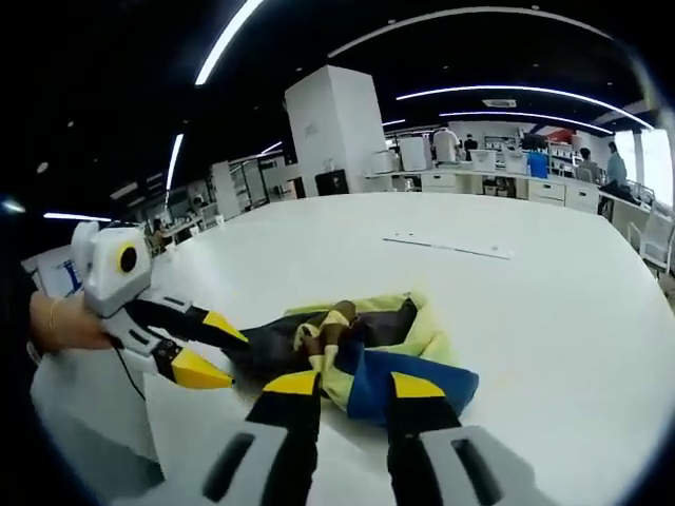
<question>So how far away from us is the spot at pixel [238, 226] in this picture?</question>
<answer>1.188 meters</answer>
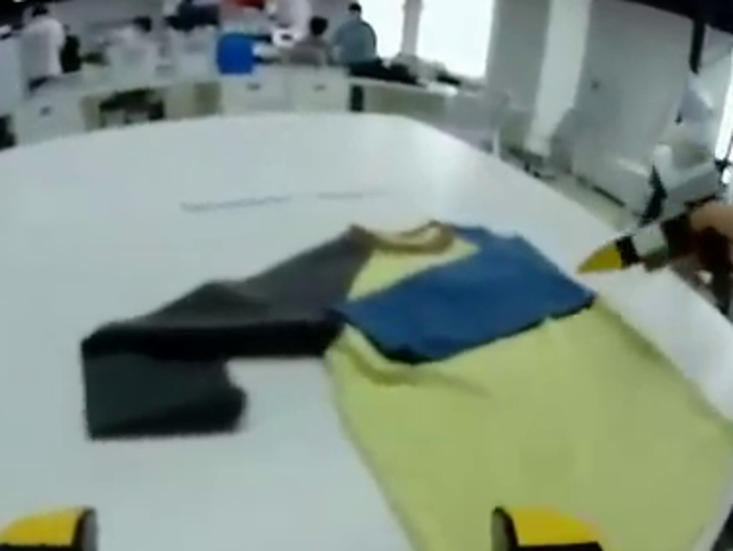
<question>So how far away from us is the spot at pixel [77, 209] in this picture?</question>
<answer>0.441 meters</answer>
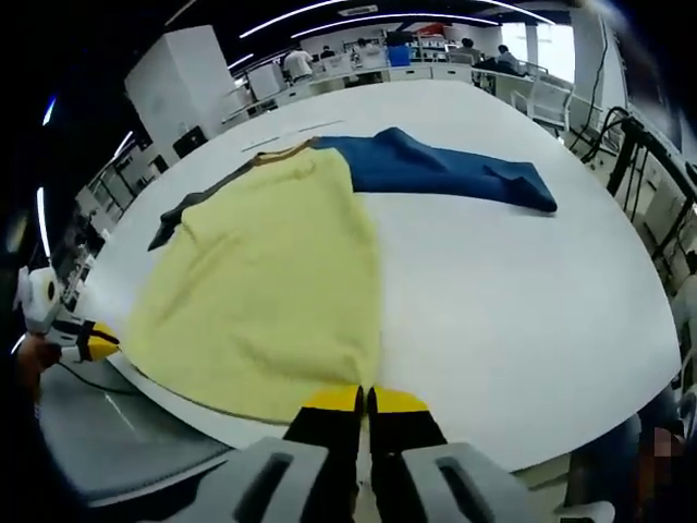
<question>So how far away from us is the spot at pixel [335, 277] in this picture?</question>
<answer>0.170 meters</answer>
